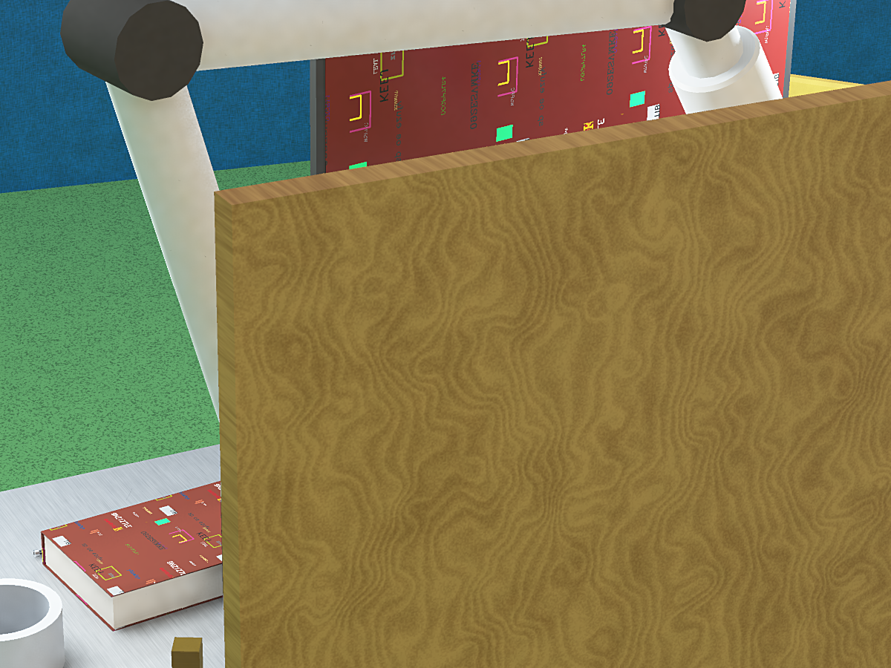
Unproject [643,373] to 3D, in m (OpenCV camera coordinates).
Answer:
(0.103, 0.021, 1.198)

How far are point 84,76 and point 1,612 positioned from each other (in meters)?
3.335

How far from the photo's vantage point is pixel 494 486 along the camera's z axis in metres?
1.176

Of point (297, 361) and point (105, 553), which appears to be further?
point (105, 553)

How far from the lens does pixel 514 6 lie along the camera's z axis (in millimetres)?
1608

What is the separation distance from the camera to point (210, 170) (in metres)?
1.514

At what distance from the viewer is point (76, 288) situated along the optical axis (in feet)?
14.980

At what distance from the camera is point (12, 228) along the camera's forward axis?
4863 mm

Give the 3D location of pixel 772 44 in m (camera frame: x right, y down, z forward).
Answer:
(0.306, -0.271, 2.148)

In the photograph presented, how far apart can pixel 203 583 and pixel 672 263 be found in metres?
0.793

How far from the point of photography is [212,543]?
6.231 ft

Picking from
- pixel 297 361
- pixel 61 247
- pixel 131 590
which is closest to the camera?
pixel 297 361

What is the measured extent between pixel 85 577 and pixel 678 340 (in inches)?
31.57

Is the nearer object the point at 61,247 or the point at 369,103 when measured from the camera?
the point at 369,103

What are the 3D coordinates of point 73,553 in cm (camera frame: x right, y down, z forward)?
(-30.4, 17.9, 188.0)

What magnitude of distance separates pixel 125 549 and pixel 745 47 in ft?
2.117

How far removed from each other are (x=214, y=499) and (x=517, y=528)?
31.97 inches

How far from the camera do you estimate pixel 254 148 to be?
17.162 ft

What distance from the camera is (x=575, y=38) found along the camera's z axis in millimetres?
1977

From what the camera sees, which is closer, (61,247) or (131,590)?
(131,590)

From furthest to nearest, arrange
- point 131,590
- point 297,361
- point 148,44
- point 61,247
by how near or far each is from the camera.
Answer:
point 61,247
point 131,590
point 148,44
point 297,361

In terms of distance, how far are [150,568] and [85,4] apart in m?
0.568

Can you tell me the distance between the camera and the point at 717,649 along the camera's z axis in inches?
51.16
